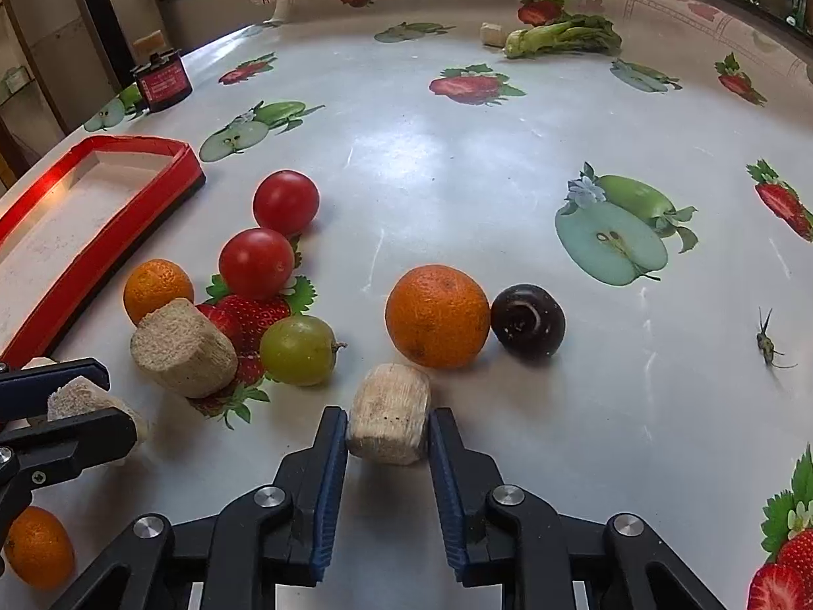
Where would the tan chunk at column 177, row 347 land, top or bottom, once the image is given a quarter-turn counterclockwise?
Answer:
bottom
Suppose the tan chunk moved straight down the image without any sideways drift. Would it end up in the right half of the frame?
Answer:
no
